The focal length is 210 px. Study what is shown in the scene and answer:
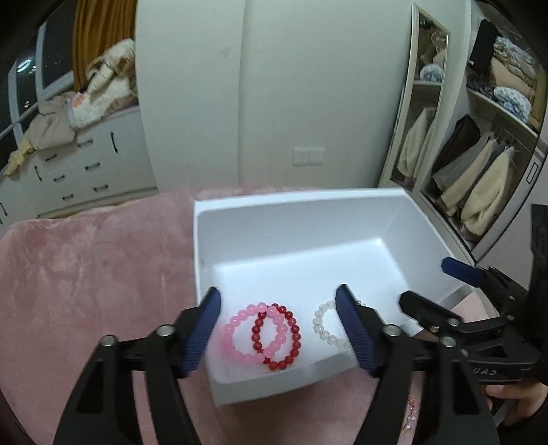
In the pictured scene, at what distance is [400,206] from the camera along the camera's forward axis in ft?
0.906

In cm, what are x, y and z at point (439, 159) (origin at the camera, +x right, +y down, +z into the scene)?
(123.0, -57.5, 114.4)

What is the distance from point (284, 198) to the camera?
22.2 centimetres

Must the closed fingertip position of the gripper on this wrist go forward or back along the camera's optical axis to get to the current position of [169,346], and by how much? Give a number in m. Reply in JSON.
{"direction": "back", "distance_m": 0.065}

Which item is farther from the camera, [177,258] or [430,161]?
[430,161]

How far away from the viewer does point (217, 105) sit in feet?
2.116

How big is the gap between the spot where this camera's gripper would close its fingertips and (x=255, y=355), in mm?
120

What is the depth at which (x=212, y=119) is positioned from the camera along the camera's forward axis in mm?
682

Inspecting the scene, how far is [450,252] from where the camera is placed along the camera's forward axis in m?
0.199

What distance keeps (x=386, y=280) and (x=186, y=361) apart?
30.0cm

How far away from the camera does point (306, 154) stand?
3.448ft

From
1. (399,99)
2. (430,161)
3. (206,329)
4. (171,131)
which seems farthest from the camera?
(430,161)

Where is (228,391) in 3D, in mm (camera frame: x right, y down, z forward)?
(-29, 95, 101)

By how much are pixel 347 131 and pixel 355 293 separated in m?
0.993

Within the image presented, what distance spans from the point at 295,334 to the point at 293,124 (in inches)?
37.02

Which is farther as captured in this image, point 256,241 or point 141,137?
point 141,137

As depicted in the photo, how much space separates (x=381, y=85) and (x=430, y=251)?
1016mm

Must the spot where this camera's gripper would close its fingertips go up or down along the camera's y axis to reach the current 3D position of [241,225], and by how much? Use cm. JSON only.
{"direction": "up", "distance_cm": 4.6}

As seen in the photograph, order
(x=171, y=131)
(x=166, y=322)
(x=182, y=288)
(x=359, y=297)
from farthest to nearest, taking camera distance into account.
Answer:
(x=171, y=131) → (x=359, y=297) → (x=182, y=288) → (x=166, y=322)

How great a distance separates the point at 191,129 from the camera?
0.689 metres

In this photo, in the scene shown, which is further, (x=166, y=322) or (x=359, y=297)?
(x=359, y=297)

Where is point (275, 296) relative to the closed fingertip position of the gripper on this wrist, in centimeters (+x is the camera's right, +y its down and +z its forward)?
(0.0, 4.0, 12.3)

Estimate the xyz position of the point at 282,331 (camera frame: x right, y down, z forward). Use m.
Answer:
(0.007, 0.108, 0.221)

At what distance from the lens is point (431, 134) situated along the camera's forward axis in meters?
1.077

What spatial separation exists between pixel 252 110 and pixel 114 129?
779 mm

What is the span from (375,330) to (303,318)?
0.575 feet

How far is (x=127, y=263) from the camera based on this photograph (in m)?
0.249
